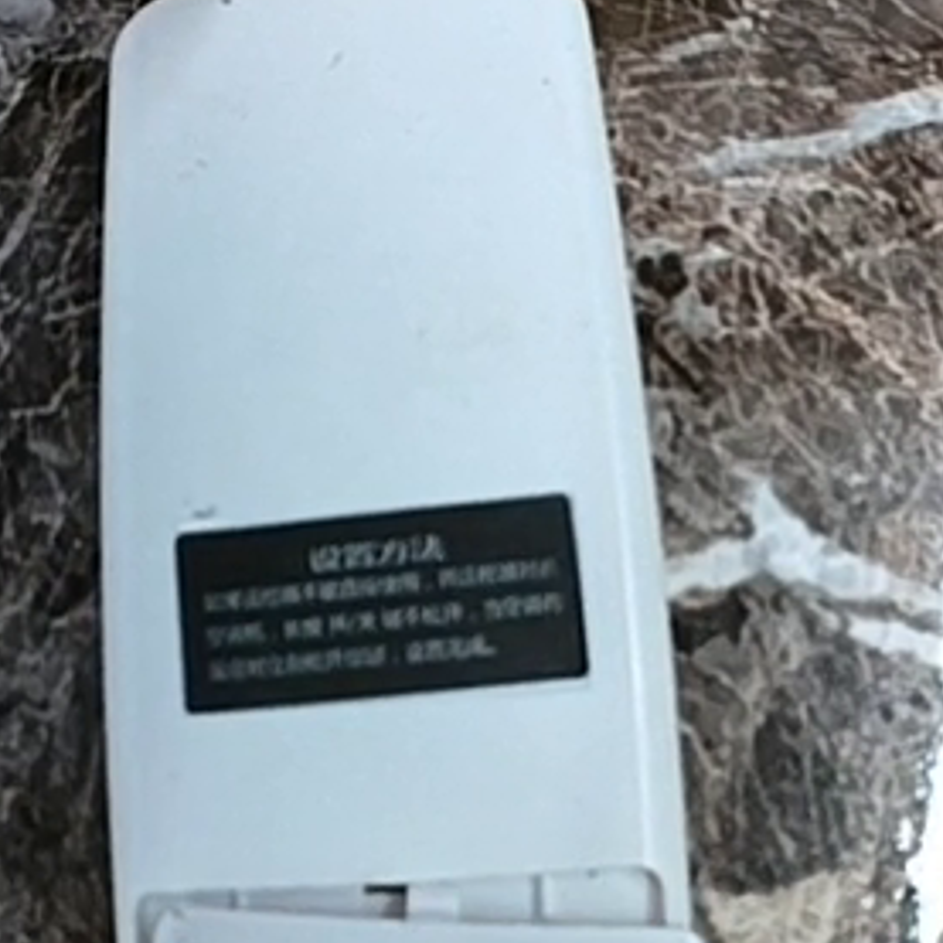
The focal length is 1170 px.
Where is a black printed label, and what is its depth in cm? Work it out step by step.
Position in the image: (420, 600)
Opposite edges: (183, 623), (580, 585)
Apparent size = sqrt((580 - 183)**2 + (623 - 585)**2) = 399 px
Physical size ~ 3.6 cm
Depth = focal length * physical size / apparent size = 1170 * 3.6 / 399 = 10.6 cm
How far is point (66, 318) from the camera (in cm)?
13.3
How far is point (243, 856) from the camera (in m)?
0.104
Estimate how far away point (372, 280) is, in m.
0.110
